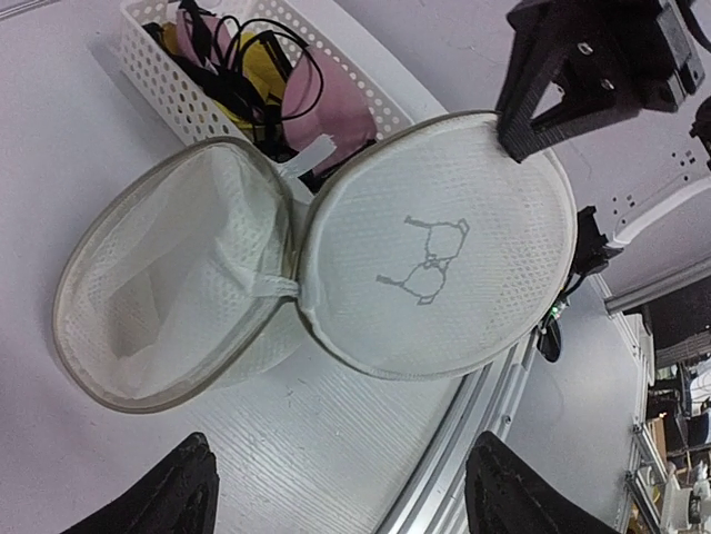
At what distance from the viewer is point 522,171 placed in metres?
0.167

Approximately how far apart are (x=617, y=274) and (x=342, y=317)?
0.789 m

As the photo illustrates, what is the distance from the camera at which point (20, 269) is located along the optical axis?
0.218 meters

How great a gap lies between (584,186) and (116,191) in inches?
29.22

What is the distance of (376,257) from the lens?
18.6 cm

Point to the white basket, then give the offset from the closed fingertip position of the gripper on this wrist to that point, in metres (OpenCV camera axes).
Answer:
[168,83], offset (-0.160, -0.213, 0.200)

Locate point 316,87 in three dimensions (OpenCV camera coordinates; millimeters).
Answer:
(-31, -177, 360)

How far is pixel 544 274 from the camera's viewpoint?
199 millimetres

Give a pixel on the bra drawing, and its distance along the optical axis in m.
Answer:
(439,250), 0.190 m

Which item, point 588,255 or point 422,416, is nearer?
point 422,416

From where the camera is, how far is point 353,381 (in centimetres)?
34.0

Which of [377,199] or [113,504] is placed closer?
[113,504]

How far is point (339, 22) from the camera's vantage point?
59.4cm

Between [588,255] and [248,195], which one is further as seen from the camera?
[588,255]

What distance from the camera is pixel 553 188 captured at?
172mm

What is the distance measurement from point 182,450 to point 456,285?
0.534ft

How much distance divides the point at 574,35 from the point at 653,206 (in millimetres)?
371

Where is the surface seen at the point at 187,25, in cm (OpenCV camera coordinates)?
(-13.2, -19.6, 25.5)

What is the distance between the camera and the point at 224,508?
9.27 inches
